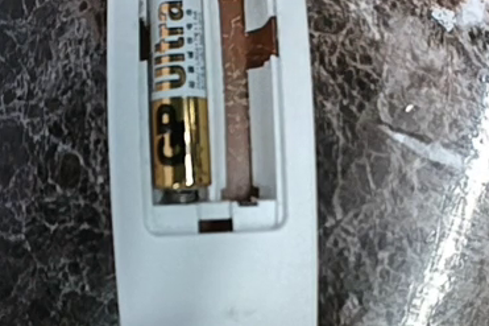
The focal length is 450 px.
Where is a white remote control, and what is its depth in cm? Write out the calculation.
Pixel: (210, 276)
Edge pixels: (112, 212), (316, 208)
Size in pixels = sqrt((316 - 112)^2 + (212 - 208)^2) = 204 px
Real size ≈ 3.5 cm
Depth = focal length * real size / size in pixels = 450 * 3.5 / 204 = 7.7 cm
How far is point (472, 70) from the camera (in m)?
0.089
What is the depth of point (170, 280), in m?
0.076
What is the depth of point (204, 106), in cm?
7.6
